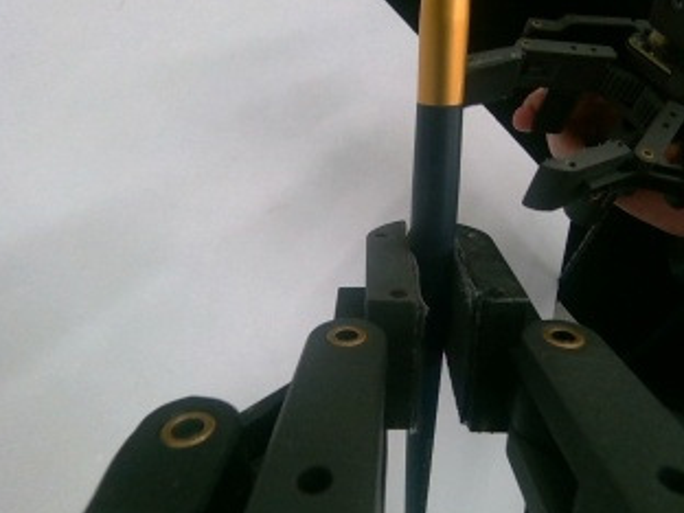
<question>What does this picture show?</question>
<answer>It shows a black gripper pinching a dark, gold-topped stick above a pale surface, with a second gripper and part of a hand at the upper right.</answer>
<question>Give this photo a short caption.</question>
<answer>Gripper holding a dark and gold stick</answer>
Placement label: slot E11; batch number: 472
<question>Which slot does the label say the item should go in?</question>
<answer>The label says it should go in slot E11.</answer>
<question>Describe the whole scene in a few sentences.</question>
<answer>A black gripper with brass-coloured rings at its joints holds a slim, dark stick with a gold-coloured section at the top. Behind it is a plain, pale grey-white surface. At the upper right, another dark gripper is visible with part of a person's hand near it, against a black background.</answer>
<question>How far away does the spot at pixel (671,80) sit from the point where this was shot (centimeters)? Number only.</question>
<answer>20.4</answer>
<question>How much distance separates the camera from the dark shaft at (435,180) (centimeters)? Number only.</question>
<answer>8.9</answer>
